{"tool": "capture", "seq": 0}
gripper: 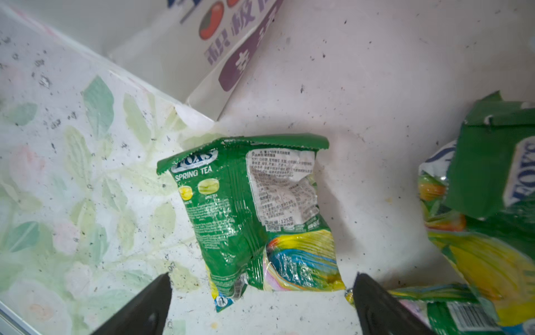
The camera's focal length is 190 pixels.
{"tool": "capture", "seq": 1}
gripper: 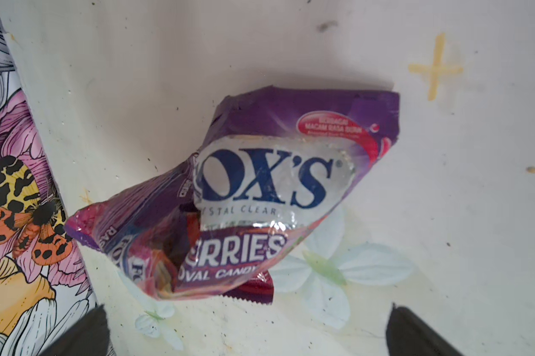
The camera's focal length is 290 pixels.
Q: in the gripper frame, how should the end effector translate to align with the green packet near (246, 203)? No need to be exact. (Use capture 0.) Translate 10 mm left and 11 mm up.
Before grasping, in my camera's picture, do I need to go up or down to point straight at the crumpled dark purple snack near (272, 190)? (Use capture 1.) I'd say up.
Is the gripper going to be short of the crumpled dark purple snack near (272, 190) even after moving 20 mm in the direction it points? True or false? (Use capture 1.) True.
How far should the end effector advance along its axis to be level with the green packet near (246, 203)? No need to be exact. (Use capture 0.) Roughly 52 mm ahead of the tips.
